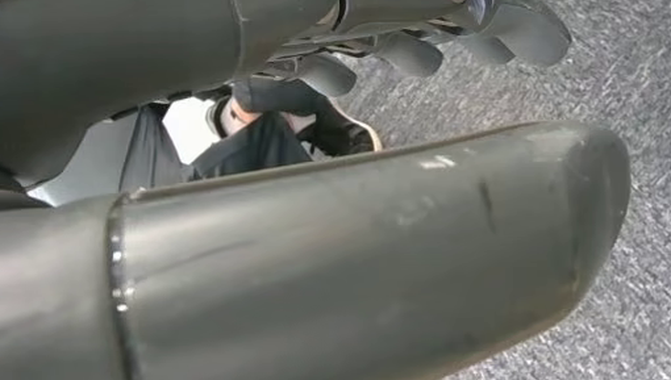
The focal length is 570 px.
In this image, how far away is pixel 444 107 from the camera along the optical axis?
99.3 cm

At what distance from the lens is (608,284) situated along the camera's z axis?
0.640 meters

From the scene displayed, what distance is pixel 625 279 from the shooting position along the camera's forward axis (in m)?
0.625

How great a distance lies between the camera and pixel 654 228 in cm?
61.9

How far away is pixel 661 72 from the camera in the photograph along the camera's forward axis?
0.684 m

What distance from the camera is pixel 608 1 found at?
2.604 ft

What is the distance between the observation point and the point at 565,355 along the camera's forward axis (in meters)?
0.651

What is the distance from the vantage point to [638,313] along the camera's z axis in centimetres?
60.0

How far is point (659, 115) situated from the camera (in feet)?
2.180
